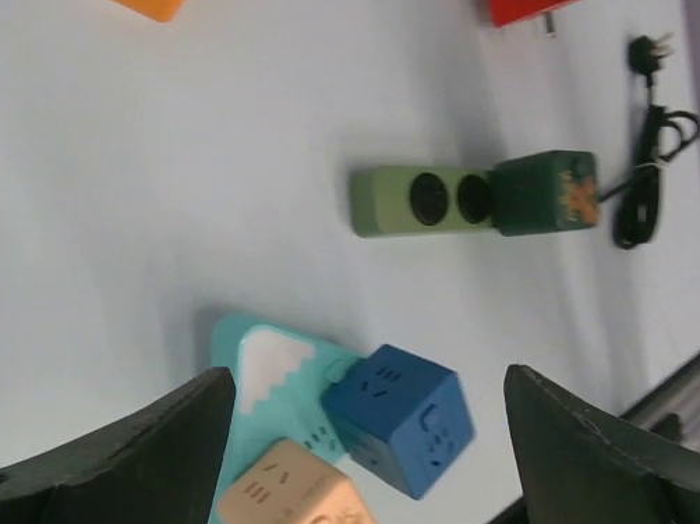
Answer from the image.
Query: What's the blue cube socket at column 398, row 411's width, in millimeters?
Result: 83 millimeters.
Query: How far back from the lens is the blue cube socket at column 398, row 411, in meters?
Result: 0.297 meters.
